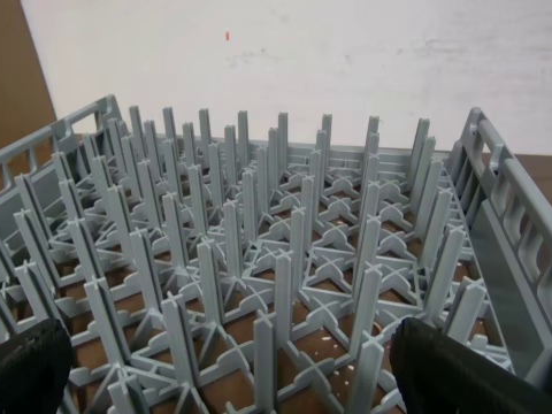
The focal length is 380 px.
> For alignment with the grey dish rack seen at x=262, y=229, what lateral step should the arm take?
right by 0.039 m
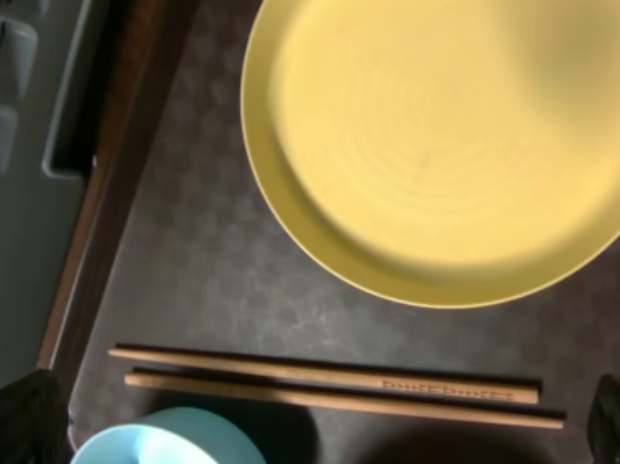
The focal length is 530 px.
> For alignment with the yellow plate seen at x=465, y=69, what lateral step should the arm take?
right by 0.064 m
